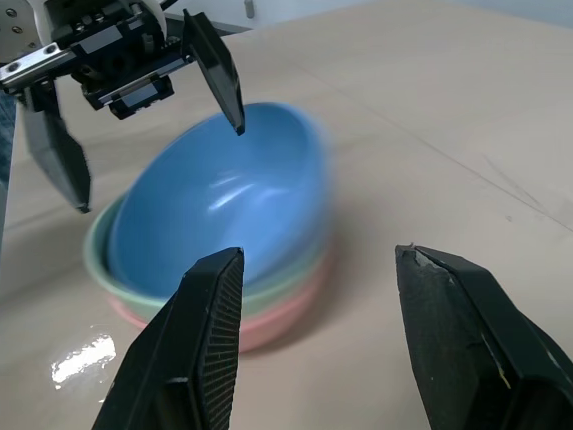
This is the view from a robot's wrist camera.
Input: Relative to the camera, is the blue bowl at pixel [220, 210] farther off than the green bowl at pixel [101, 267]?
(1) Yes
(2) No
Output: (1) Yes
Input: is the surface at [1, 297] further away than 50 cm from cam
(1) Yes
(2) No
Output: (2) No
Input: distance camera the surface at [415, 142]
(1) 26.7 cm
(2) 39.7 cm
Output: (2) 39.7 cm
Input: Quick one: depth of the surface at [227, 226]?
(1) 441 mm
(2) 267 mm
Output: (2) 267 mm
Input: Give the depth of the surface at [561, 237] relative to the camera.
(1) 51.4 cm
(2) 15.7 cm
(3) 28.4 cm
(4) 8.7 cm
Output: (3) 28.4 cm
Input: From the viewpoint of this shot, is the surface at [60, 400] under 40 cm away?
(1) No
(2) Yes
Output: (2) Yes
